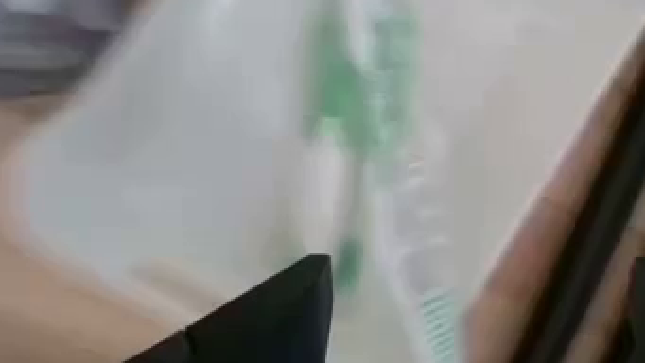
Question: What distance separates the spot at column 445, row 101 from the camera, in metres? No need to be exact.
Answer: About 0.25 metres.

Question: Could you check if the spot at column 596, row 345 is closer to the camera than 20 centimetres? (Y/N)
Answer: N

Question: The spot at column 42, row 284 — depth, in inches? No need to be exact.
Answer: Around 10 inches.

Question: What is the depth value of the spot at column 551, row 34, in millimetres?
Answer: Around 229 millimetres.

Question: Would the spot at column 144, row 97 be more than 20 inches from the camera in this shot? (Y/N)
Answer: N

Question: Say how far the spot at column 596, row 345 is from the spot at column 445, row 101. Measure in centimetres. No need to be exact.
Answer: Estimated: 16 centimetres.

